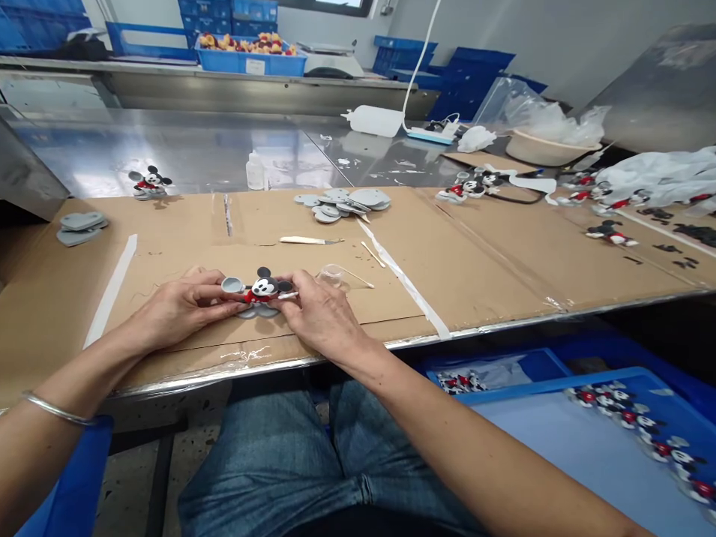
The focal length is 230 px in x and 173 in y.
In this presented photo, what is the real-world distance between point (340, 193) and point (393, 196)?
0.125 meters

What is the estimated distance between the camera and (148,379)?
178 millimetres

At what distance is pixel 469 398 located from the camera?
592mm

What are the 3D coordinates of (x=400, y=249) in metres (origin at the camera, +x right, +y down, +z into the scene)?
(0.063, -0.042, 0.416)

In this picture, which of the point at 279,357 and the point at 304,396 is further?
the point at 304,396

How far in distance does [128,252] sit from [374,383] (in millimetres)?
374

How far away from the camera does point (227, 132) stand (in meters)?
0.974

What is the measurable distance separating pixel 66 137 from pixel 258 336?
4.560 feet

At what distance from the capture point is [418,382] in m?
0.220

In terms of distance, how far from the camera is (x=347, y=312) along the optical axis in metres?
0.226

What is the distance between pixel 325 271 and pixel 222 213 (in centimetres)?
25.2

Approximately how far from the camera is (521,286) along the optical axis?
1.410 feet

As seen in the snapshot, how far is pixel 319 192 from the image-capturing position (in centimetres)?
48.6

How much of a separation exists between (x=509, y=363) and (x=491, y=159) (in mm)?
828

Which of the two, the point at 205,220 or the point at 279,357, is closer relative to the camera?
the point at 279,357

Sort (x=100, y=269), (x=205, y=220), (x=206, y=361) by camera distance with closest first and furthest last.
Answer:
(x=206, y=361)
(x=100, y=269)
(x=205, y=220)

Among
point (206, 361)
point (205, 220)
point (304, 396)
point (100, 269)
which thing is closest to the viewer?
point (206, 361)

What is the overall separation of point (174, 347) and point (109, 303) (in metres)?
0.113

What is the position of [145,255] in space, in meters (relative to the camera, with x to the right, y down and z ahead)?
(-0.296, -0.026, 0.265)

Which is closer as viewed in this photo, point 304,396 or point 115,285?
point 115,285

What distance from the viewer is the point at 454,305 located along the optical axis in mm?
356

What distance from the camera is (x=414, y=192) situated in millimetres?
595

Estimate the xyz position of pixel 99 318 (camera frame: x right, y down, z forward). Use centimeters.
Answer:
(-28.3, 7.5, 19.4)
